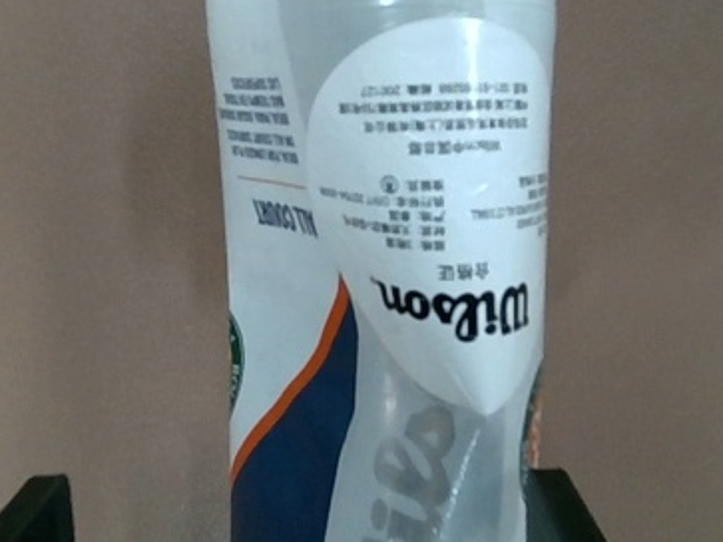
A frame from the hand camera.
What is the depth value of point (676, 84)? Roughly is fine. About 20 cm.
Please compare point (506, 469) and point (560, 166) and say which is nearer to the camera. Point (506, 469).
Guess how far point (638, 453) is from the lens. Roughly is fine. About 22 cm.
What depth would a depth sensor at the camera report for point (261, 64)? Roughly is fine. About 14 cm.
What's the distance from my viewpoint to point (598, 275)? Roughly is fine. About 21 cm.
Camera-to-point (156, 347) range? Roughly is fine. About 22 cm.
